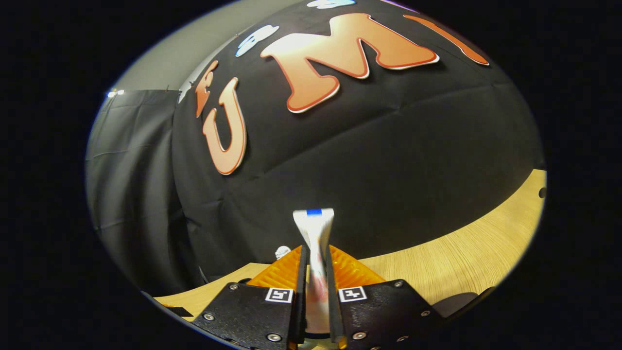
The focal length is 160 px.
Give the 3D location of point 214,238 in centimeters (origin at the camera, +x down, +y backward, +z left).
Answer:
(27.6, -50.2, 40.8)

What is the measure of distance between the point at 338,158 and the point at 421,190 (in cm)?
16.1

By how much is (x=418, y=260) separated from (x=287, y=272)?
254mm

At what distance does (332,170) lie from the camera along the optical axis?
0.281 metres

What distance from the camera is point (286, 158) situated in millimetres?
320

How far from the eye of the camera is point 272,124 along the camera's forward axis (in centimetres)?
31.9

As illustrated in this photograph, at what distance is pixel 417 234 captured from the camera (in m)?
0.230

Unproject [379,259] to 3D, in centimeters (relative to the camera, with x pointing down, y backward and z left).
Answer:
(19.2, -26.6, -14.0)

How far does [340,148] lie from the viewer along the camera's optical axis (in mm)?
264

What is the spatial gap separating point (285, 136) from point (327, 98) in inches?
4.83

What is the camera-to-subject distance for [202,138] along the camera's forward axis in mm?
505

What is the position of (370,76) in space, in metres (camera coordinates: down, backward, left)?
(-0.207, -0.203, -0.102)

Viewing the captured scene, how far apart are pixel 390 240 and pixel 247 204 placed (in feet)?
1.243

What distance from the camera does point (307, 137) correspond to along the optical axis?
0.288m

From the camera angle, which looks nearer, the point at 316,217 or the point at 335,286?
the point at 335,286

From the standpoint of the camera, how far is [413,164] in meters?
0.214

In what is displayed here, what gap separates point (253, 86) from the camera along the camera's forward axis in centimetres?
32.3

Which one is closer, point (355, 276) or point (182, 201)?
point (355, 276)

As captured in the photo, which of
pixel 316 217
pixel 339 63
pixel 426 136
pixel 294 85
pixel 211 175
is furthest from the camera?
pixel 211 175

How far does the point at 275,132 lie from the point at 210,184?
1.332 feet

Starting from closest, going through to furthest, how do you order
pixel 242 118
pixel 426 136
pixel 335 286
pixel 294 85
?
pixel 335 286 → pixel 426 136 → pixel 294 85 → pixel 242 118

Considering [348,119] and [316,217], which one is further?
[348,119]

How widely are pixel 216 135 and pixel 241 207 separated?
294 mm
